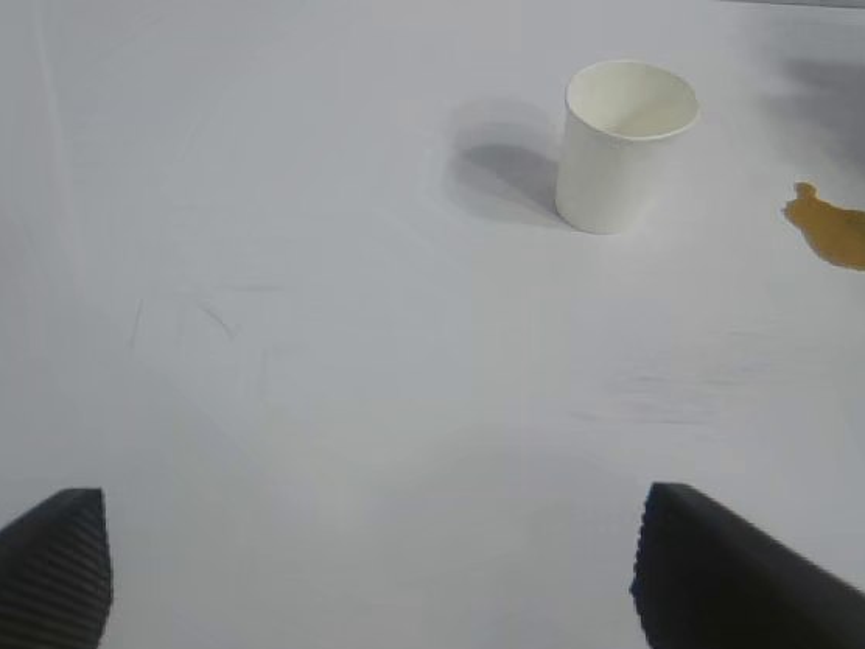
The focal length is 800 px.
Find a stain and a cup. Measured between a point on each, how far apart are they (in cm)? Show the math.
Stain: at (836, 232), depth ≈ 51.4 cm
Cup: at (629, 108), depth ≈ 49.9 cm
Gap across the image ≈ 15.5 cm
Depth gap = 51.4 - 49.9 = 1.5 cm
Straight-line distance = √(gap across the image² + depth gap²) = √(15.5² + 1.5²) = 15.6 cm
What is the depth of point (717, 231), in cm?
51.2
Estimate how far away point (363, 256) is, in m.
0.49
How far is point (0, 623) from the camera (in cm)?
9.0
